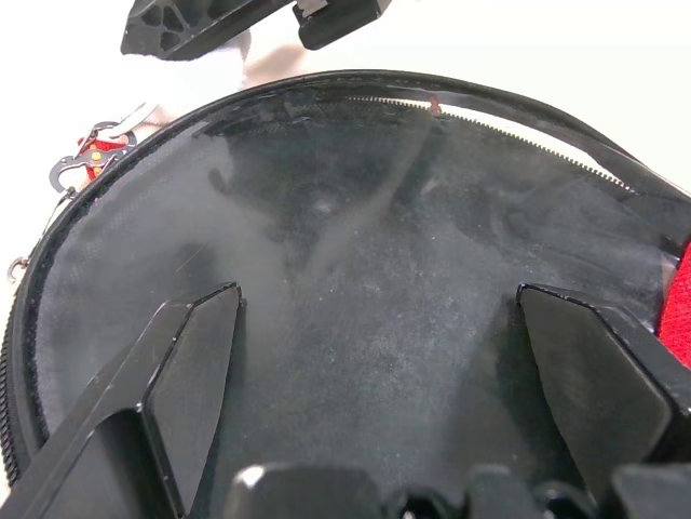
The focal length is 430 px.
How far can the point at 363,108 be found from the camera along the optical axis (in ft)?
0.50

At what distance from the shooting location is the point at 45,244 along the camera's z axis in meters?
0.11

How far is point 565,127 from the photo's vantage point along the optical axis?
0.454 feet

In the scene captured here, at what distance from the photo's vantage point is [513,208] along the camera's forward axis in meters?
0.13

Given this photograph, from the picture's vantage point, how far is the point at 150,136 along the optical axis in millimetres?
141

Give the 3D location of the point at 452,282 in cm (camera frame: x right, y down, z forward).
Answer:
(2.8, 0.6, 11.3)

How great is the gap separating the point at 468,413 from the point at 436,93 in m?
0.11

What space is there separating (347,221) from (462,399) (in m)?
0.06

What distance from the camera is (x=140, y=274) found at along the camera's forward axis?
0.12 metres

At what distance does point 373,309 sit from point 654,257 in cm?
7.6

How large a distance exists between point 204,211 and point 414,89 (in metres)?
0.09

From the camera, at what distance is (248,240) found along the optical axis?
0.405 ft

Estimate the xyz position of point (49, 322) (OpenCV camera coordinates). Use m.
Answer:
(-0.071, 0.015, 0.101)

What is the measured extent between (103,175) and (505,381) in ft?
0.42

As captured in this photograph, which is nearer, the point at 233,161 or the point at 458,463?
the point at 458,463

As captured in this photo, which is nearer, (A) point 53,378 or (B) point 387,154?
(A) point 53,378

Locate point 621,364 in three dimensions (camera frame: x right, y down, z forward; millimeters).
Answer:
(44, 17, 68)

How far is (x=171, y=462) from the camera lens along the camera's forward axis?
6.4 cm

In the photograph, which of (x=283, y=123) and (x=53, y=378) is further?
(x=283, y=123)

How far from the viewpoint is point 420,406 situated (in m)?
0.10
